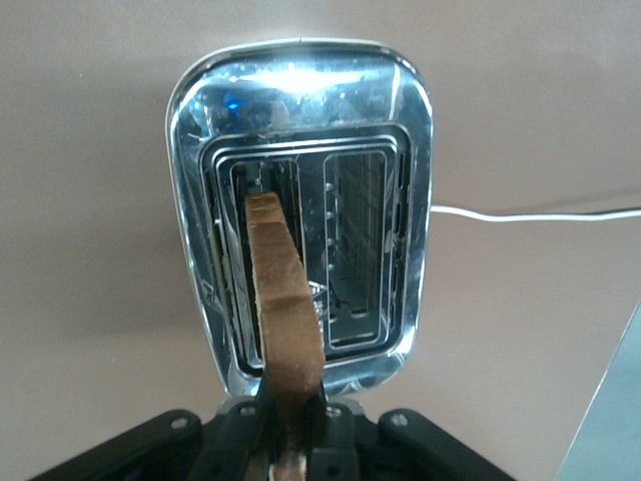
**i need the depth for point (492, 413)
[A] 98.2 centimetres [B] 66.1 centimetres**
B

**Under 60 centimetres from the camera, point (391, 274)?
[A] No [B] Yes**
B

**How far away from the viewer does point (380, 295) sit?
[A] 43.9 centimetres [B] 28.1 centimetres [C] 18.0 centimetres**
B

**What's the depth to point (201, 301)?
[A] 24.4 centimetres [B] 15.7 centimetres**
A

